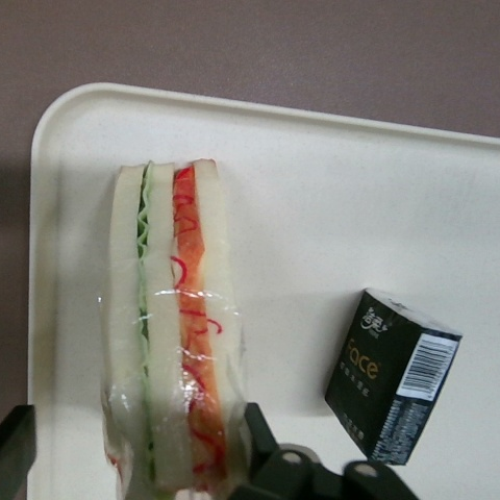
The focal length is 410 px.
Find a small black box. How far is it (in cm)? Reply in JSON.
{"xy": [391, 376], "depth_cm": 18.4}
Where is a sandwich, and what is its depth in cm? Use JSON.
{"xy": [169, 334], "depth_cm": 13.5}
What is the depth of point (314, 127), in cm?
20.8
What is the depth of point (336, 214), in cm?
21.9
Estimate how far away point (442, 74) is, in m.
0.210
